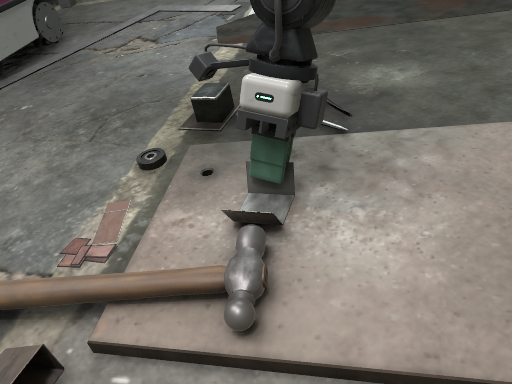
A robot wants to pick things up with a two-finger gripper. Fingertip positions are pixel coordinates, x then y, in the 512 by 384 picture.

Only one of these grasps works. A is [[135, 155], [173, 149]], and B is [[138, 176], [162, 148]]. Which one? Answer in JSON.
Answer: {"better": "B", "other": "slips"}

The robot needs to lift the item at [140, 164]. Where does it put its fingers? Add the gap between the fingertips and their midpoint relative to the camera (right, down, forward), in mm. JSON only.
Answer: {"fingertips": [[131, 169], [174, 154]], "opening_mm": 64, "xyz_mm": [-148, -44, 659]}

